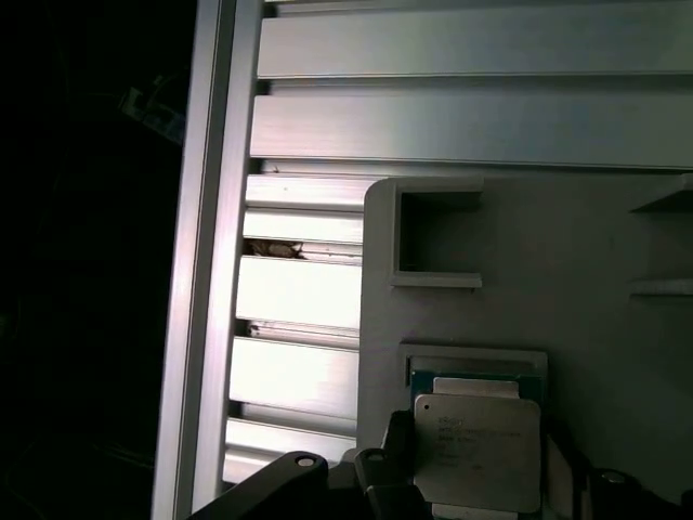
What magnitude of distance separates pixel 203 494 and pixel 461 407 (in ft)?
0.46

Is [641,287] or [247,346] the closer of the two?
[641,287]

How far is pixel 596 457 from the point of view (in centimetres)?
16.1

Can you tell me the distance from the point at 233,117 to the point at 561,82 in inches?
5.74

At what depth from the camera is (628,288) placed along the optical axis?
15.9cm

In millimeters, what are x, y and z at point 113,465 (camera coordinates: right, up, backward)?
(-614, -523, -1127)

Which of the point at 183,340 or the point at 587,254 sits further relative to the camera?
the point at 183,340

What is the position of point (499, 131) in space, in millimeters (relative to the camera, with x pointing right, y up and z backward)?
(66, 58, -181)

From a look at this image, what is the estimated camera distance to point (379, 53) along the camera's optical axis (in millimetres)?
194

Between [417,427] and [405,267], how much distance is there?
0.224 ft

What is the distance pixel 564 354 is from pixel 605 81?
112 millimetres

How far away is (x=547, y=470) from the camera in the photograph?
11.9cm

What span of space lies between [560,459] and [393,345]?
0.08m

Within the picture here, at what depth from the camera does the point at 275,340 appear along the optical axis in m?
0.20

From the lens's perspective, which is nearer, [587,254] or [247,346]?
[587,254]

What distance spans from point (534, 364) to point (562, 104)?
0.11 meters

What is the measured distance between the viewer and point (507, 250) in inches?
6.71

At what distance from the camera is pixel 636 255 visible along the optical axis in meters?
0.16

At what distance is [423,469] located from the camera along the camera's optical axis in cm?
12.6

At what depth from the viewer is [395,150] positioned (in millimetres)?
190

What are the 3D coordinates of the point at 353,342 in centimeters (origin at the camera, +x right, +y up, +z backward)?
(0.4, -3.3, -19.0)
